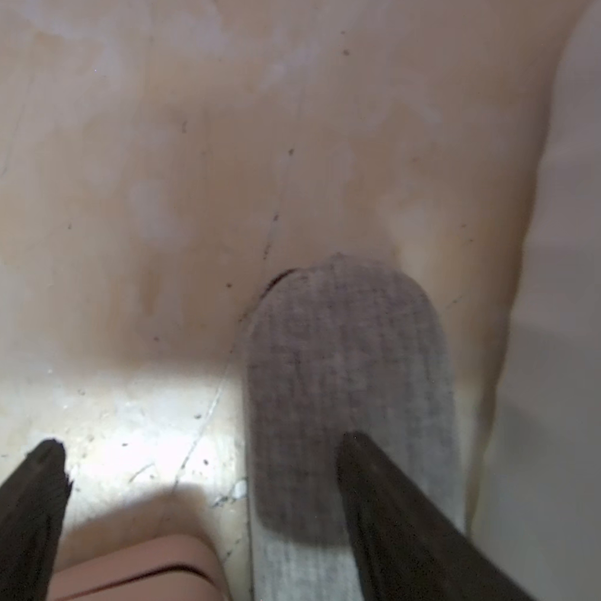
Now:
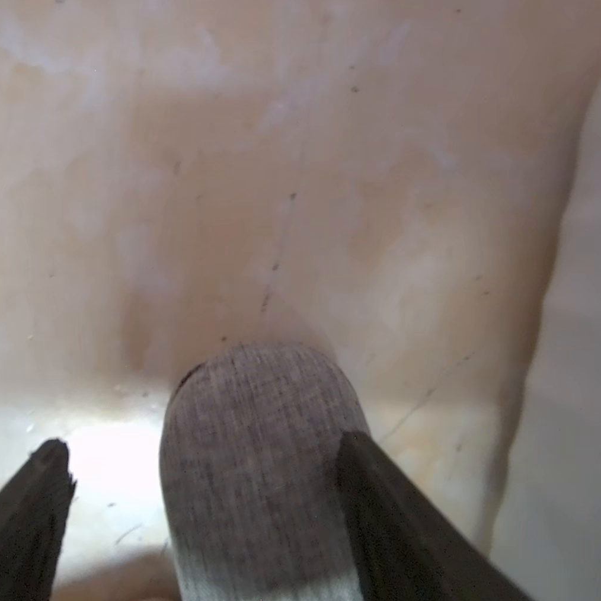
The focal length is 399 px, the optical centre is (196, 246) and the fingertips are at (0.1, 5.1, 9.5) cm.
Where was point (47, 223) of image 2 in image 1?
[65, 178]
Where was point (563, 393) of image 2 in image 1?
[548, 324]
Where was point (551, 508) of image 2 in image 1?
[539, 427]
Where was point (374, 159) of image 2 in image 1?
[365, 116]
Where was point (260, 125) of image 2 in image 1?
[260, 87]
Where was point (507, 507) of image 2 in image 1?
[495, 439]
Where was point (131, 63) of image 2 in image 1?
[142, 31]
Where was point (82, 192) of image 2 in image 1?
[97, 149]
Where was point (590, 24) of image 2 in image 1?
out of view
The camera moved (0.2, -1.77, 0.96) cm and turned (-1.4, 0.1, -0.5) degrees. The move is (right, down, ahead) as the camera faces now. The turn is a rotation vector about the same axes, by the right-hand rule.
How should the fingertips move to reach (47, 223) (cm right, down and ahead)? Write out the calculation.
Match in image 1: (65, 178)
Lens distortion: small
With the camera's turn undone = (65, 178) rotated by (1.4, -0.1, 0.5) degrees = (64, 167)
Parallax in y = 167 − 223 = -56 px
Pixels from centre = 167 − 246 = -79 px
Depth = (focal length × move down − pixels from centre × move ahead) / parallax = (399 × (-1.77) − (-79) × 0.96) / (-56) = (-706.23 − (-75.84)) / (-56) = -630.39 / (-56) = 11.3 cm
Right of the camera = (x − centre x) × depth / focal length = (47 − 196) × 11.3 / 399 = -4.2 cm
Down from the camera = (y − centre y) × depth / focal length = (223 − 246) × 11.3 / 399 = -0.7 cm
From the fingertips = (right, down, depth) − fingertips = (-4.2, -0.7, 11.3) − (0.1, 5.1, 9.5) = (-4.3, -5.8, 1.8) cm
Is that point where the fingertips would close? no
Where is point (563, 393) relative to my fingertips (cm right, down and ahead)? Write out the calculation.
Match in image 1: (548, 324)
Lens distortion: small
With the camera's turn undone = (548, 324) rotated by (1.4, -0.1, 0.5) degrees = (545, 317)
Parallax in y = 317 − 393 = -76 px
Pixels from centre = 317 − 246 = 71 px
Depth = (focal length × move down − pixels from centre × move ahead) / parallax = (399 × (-1.77) − 71 × 0.96) / (-76) = (-706.23 − 68.16) / (-76) = -774.39 / (-76) = 10.2 cm
Right of the camera ≈ 9.4 cm
Down from the camera ≈ 3.5 cm
From the fingertips = (right, down, depth) − fingertips = (9.4, 3.5, 10.2) − (0.1, 5.1, 9.5) = (9.3, -1.6, 0.7) cm
Is that point where the fingertips would close? no
